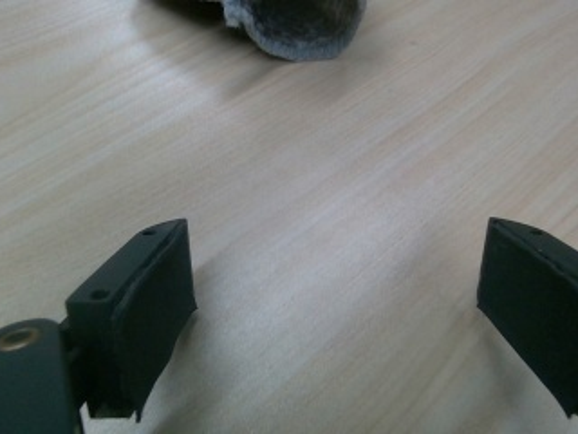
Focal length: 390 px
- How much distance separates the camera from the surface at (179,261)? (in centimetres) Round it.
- The surface at (179,261) sits about 8 centimetres away.
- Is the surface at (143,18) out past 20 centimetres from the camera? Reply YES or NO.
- NO
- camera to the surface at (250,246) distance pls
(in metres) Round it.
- It's about 0.12 metres away.
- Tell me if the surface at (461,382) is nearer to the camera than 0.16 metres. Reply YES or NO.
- YES
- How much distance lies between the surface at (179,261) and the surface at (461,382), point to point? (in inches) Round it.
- It comes to 3 inches.
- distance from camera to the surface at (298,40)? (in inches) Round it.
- It's roughly 6 inches from the lens.
